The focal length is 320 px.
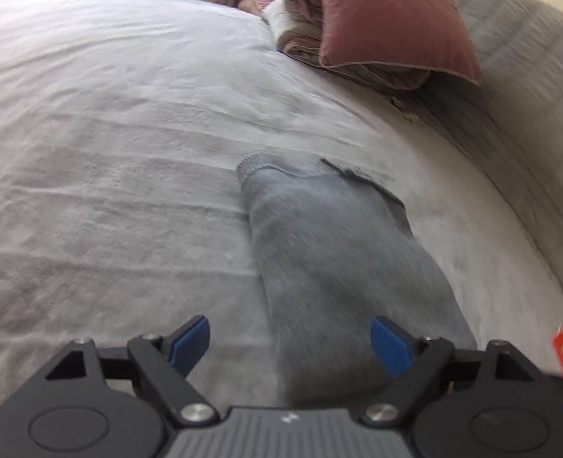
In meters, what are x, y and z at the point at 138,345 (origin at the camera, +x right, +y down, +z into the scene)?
(-0.045, 0.036, 0.087)

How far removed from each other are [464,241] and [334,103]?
34.9cm

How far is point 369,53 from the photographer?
634 millimetres

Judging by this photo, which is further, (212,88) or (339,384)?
(212,88)

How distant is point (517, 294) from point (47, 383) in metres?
0.548

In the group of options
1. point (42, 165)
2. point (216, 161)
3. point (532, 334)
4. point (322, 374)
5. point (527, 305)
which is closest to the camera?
point (322, 374)

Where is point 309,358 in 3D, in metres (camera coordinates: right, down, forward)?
(0.014, 0.068, 0.156)

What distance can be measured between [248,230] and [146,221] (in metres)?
0.079

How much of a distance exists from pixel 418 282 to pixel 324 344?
84mm

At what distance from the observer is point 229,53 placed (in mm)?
575

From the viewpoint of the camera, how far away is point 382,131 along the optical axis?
0.578m

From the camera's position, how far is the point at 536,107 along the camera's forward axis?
1.918ft

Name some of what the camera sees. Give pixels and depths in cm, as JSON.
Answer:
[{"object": "mauve pillow", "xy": [390, 15], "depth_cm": 57.1}, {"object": "rolled quilt", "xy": [297, 24], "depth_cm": 75.4}, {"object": "quilted grey headboard", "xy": [546, 137], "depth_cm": 55.9}, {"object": "wide bed", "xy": [103, 137], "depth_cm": 25.9}]

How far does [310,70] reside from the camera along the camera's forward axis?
735mm

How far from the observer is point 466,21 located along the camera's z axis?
2.649 feet

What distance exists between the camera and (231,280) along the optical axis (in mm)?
204

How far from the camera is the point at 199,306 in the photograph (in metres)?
0.180

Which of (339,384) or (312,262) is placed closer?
(339,384)
